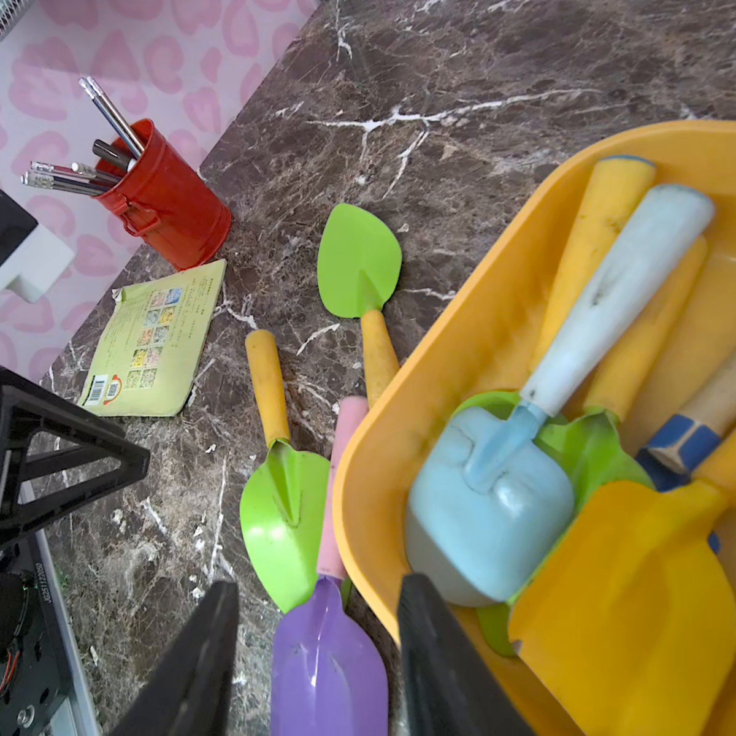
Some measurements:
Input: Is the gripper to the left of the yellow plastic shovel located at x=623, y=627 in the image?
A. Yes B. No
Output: A
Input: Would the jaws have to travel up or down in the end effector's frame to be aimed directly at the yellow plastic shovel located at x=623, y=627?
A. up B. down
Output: B
